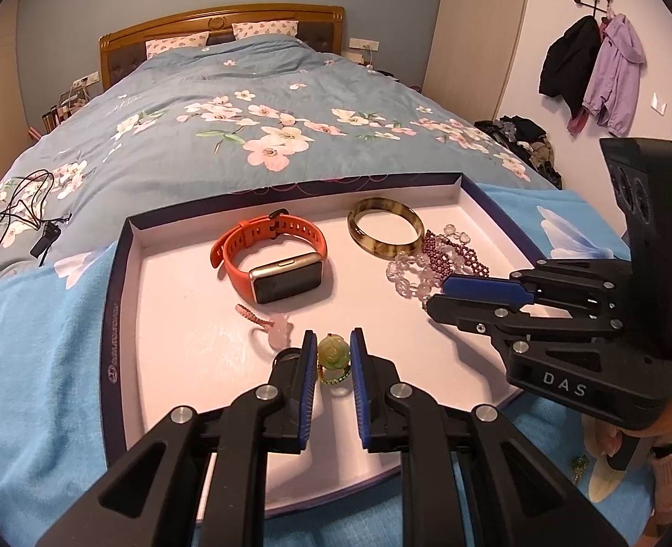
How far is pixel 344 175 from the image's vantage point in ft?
1.304

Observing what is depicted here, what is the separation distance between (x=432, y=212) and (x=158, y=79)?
1431mm

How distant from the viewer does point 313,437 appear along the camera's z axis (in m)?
0.117

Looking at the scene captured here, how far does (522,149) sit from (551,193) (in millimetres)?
1207

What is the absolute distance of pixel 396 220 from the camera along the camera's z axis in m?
0.229

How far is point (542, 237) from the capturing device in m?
0.252

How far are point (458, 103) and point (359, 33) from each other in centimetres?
96.2

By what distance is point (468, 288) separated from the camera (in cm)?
15.9

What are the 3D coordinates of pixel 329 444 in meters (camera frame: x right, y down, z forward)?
(-0.003, 0.081, 0.116)

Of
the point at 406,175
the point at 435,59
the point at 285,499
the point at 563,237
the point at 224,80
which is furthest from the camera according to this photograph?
the point at 435,59

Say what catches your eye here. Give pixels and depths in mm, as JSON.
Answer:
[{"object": "green pendant", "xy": [333, 353], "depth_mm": 125}, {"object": "tray", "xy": [115, 319], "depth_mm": 116}]

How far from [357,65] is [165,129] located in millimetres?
1274

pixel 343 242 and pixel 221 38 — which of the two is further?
pixel 221 38

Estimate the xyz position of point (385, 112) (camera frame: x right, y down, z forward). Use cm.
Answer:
(15.2, -48.4, 73.9)

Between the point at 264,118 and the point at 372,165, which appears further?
the point at 264,118

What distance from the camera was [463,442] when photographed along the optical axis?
65mm

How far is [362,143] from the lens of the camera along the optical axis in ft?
1.626

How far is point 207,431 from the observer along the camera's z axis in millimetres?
65
